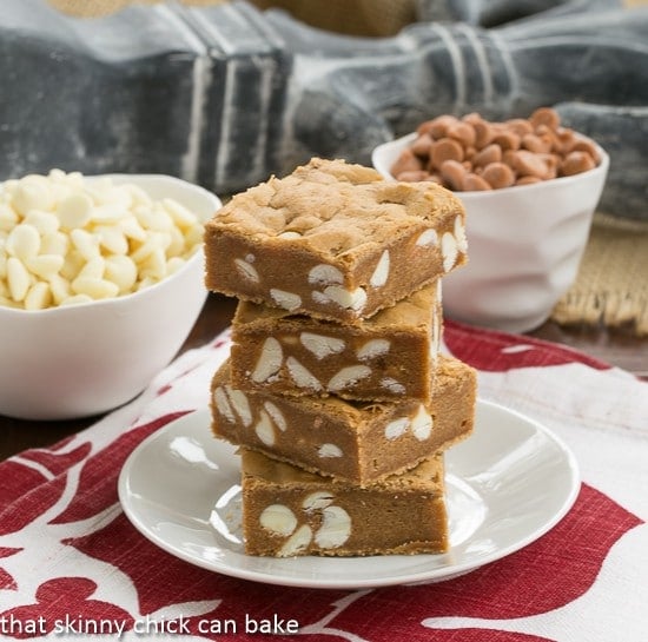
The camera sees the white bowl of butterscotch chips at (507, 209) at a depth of 726 millimeters.
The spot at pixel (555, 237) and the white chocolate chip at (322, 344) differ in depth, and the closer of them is the white chocolate chip at (322, 344).
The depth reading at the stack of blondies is 575 millimeters.
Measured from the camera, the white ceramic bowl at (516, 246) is 739 millimeters away.
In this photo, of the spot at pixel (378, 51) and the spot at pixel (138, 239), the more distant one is the spot at pixel (378, 51).
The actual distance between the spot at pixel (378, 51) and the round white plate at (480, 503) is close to 301 millimeters.
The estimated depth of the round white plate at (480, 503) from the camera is 613 millimeters.
